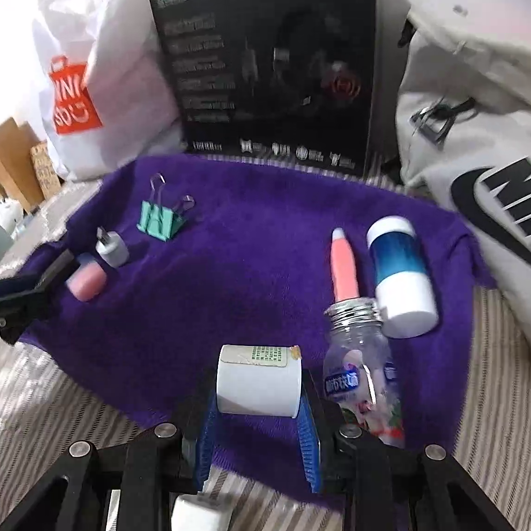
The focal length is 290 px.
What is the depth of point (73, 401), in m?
0.171
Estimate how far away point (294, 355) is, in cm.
10.6
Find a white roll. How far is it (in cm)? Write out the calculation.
Location: (258, 380)
Edge pixels: (217, 376), (301, 382)
Span in the image = sqrt((301 - 217)^2 + (382 - 376)^2) = 84 px
Physical span: about 3.1 cm
Distance from the camera = focal length * physical span / span in the image = 290 * 3.1 / 84 = 10.7 cm
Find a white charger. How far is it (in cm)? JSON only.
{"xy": [199, 523], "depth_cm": 10.6}
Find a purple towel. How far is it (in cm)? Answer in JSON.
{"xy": [246, 271], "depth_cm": 20.5}
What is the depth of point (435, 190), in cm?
18.4
